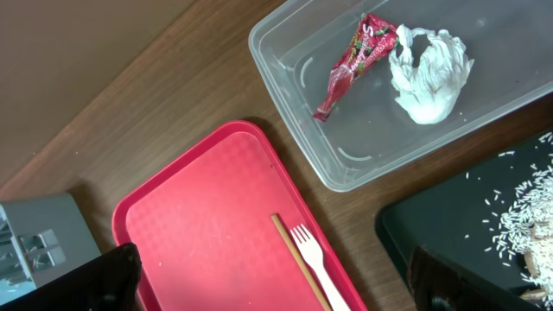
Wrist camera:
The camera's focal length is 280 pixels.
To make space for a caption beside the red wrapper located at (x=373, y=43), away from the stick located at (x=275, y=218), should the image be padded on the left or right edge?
right
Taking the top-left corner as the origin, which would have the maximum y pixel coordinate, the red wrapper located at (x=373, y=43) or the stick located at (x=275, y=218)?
the stick
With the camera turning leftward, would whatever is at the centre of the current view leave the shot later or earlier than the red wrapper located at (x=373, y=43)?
later
